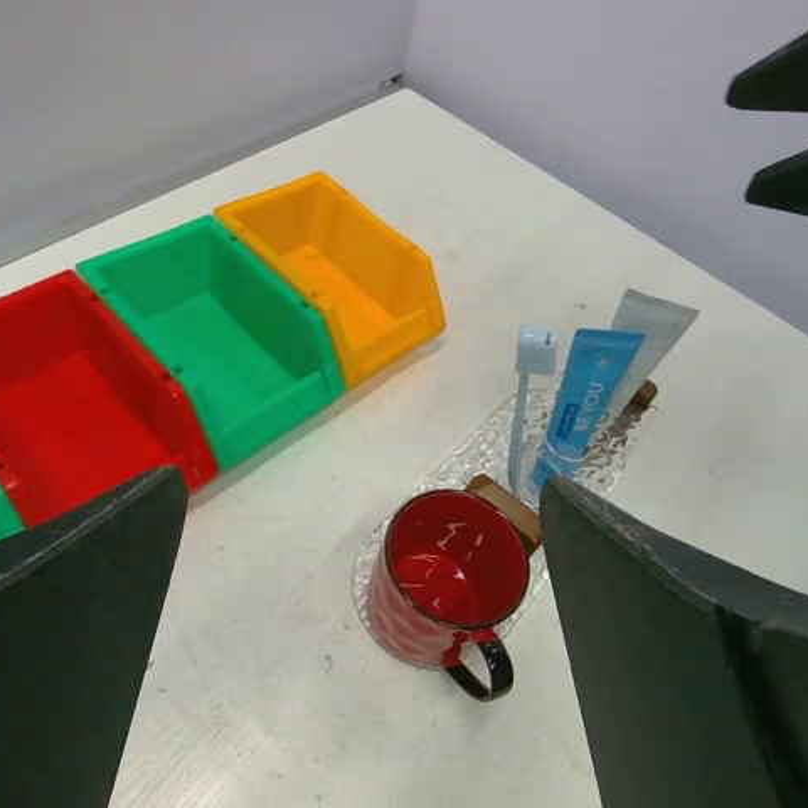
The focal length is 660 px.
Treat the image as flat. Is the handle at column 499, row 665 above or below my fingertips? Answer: Below
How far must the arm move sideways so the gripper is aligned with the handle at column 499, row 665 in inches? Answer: Right 2.7 in
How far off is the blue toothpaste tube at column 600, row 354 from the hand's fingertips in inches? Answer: 12.1 in
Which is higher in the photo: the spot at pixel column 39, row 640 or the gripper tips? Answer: The gripper tips
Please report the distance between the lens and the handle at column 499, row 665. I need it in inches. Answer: 14.3 in
